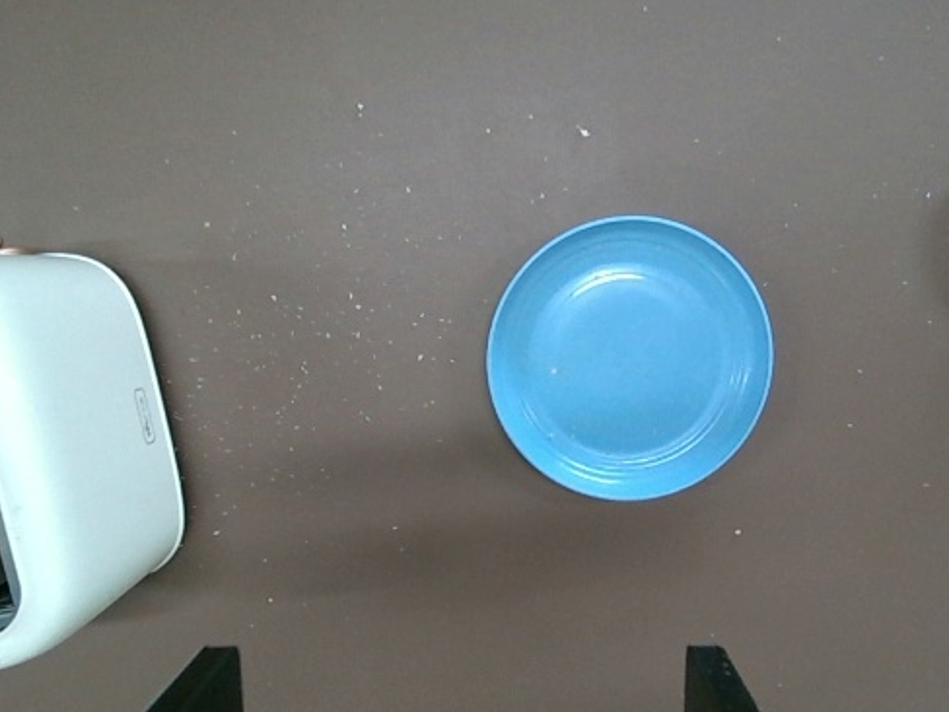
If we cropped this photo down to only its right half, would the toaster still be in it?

no

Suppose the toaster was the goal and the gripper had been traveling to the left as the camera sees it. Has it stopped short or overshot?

stopped short

